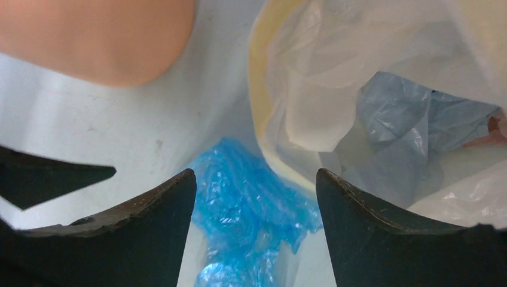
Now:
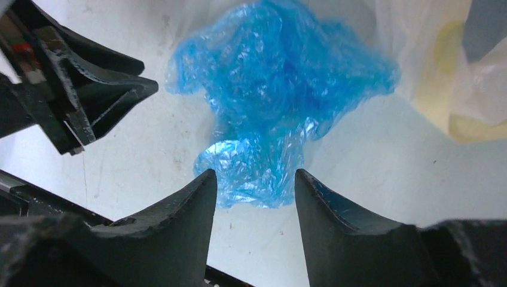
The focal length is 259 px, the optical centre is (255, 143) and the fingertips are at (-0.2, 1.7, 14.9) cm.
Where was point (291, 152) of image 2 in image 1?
[264, 276]
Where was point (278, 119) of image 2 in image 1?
[251, 244]
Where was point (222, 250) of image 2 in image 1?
out of view
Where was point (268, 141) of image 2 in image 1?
[246, 266]
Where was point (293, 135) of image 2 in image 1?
[262, 262]
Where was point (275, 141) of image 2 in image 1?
[251, 267]
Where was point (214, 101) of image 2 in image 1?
[205, 228]
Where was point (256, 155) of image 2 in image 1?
[240, 278]
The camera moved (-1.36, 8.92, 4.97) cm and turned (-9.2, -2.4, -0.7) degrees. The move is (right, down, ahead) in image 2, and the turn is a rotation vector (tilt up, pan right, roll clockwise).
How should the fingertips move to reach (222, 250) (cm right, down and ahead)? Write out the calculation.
Same point in image 1: out of view, so can't triangulate
Estimated depth ~ 29.7 cm
Right of the camera = (x - centre x) * depth / focal length = (222 - 255) * 29.7 / 259 = -3.8 cm
Down from the camera = (y - centre y) * depth / focal length = (250 - 143) * 29.7 / 259 = 12.3 cm
Offset = (right, down, depth) - fingertips = (-3.8, 12.3, 29.7) - (-0.2, 1.7, 14.9) = (-3.6, 10.6, 14.8) cm
Between the fingers? no
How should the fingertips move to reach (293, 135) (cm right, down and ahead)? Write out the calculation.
Same point in image 1: (262, 262)
Lens distortion: small
Without the rotation = (262, 262) rotated by (9.2, 2.4, 0.7) degrees = (271, 215)
Parallax in y = 215 - 135 = 80 px
Pixels from centre = 215 - 143 = 72 px
Depth = (focal length * move down - pixels from centre * move ahead) / parallax = (259 * 8.92 - 72 * 4.97) / 80 = (2310.28 - 357.84) / 80 = 1952.44 / 80 = 24.4 cm
Right of the camera = (x - centre x) * depth / focal length = (293 - 255) * 24.4 / 259 = 3.6 cm
Down from the camera = (y - centre y) * depth / focal length = (135 - 143) * 24.4 / 259 = -0.8 cm
Offset = (right, down, depth) - fingertips = (3.6, -0.8, 24.4) - (-0.2, 1.7, 14.9) = (3.8, -2.5, 9.5) cm
Between the fingers? no
